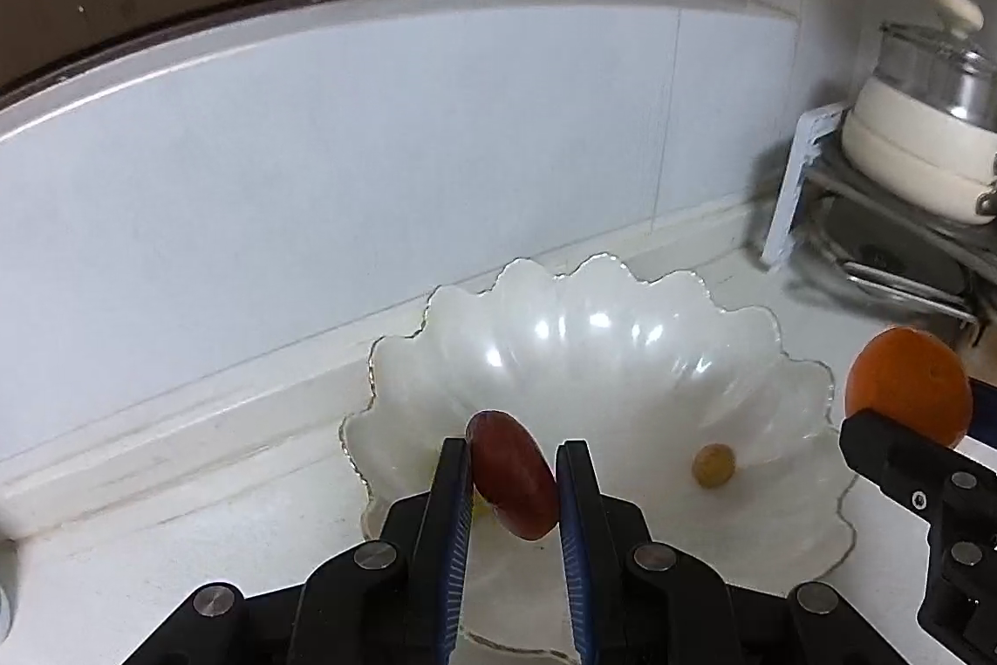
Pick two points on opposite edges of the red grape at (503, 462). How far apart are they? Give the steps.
Physical size ≈ 3.4 cm
Endpoints: (476, 413), (544, 538)
Size in pixels = sqrt((544 - 476)^2 + (538 - 413)^2) = 142 px
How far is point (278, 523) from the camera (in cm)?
29.1
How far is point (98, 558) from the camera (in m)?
0.249
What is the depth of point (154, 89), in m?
0.197
